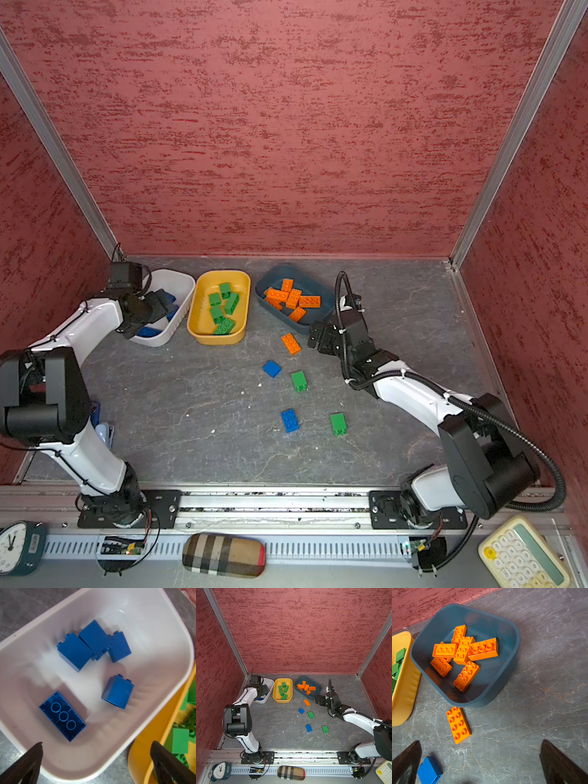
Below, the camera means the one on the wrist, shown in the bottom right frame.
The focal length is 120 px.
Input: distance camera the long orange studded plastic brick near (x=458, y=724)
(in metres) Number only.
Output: 0.229
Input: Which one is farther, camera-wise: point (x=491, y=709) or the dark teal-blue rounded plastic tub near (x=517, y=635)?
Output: point (x=491, y=709)
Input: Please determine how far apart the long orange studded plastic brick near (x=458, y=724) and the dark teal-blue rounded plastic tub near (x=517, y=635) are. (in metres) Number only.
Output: 0.179
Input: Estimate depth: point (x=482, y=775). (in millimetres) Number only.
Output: 203
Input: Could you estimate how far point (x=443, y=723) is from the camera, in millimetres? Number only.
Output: 256
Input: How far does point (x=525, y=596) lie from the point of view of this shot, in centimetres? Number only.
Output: 29.8
